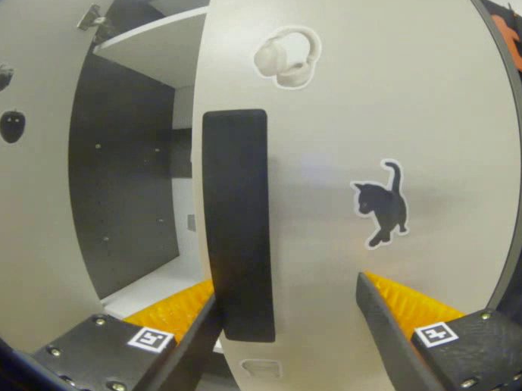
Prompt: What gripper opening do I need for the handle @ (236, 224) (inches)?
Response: 1.3in

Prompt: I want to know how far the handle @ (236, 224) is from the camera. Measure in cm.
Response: 11.2cm

